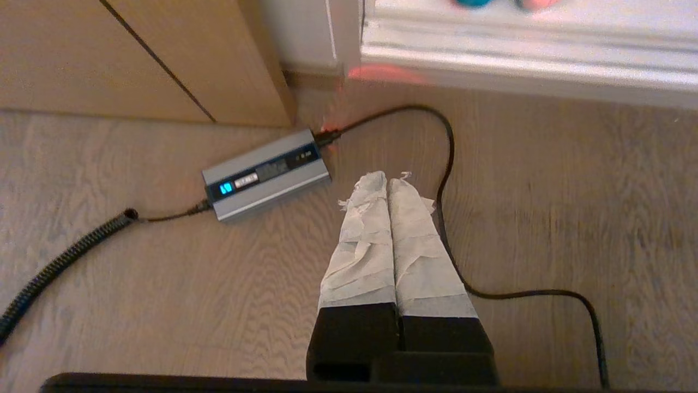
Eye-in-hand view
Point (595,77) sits 64 cm from the camera.
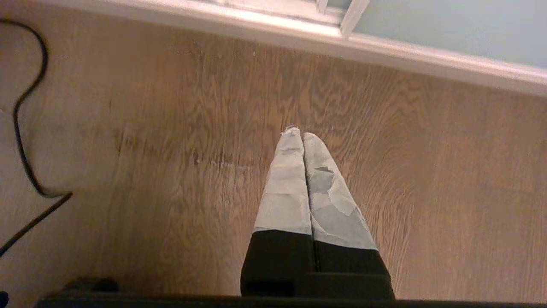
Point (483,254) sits 59 cm from the camera.
